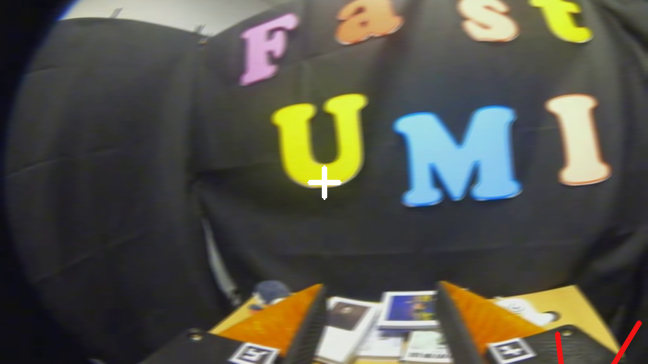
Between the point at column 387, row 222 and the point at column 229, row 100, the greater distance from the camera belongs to the point at column 229, row 100.
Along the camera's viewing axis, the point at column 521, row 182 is 59.3 cm out.
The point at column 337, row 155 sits 86.5 cm from the camera.
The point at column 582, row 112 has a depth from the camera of 44.9 cm.
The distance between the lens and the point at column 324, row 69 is 86.7 cm.
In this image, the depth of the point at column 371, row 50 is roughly 77.5 cm.
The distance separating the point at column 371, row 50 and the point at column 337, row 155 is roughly 44.2 cm.
